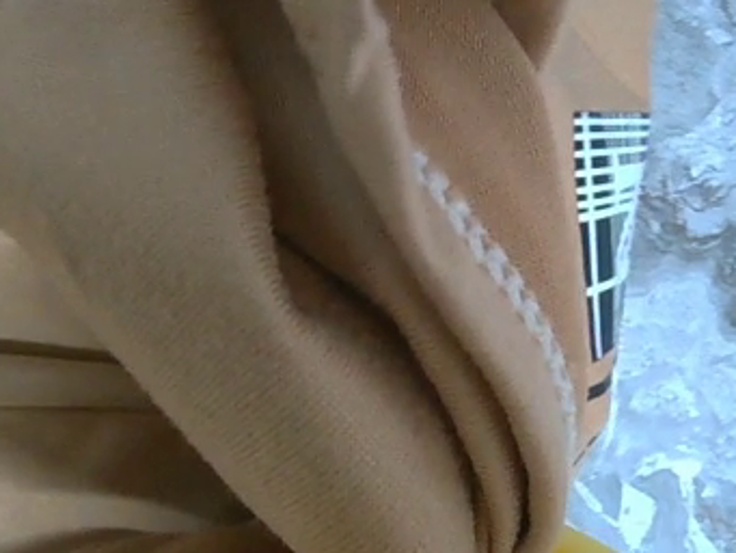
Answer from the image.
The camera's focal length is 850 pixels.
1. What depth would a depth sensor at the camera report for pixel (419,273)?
Its depth is about 6.6 cm.
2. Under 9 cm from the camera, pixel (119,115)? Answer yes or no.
yes
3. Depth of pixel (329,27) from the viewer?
6.0 cm, roughly.
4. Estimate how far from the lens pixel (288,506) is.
6.8 cm, roughly.
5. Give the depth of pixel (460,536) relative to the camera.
Its depth is about 7.0 cm.
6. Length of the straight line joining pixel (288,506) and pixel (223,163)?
Roughly 2.7 cm.
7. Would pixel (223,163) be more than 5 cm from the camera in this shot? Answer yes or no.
yes
